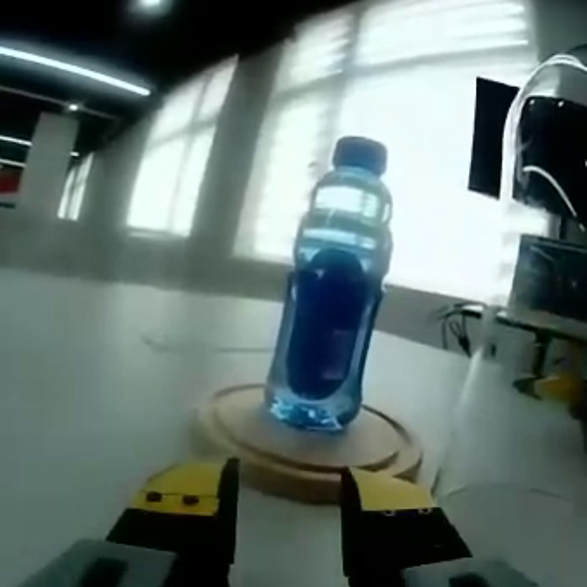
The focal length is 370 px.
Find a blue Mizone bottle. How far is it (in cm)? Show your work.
Position in the image: (331, 302)
Edges: (289, 274), (381, 293)
Apparent span = sqrt((381 - 289)^2 + (293 - 274)^2) = 94 px
Real span: about 6.3 cm
Distance = focal length * real span / apparent span = 370 * 6.3 / 94 = 24.8 cm
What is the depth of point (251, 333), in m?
0.673
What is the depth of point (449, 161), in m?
1.423
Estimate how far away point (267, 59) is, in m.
2.470
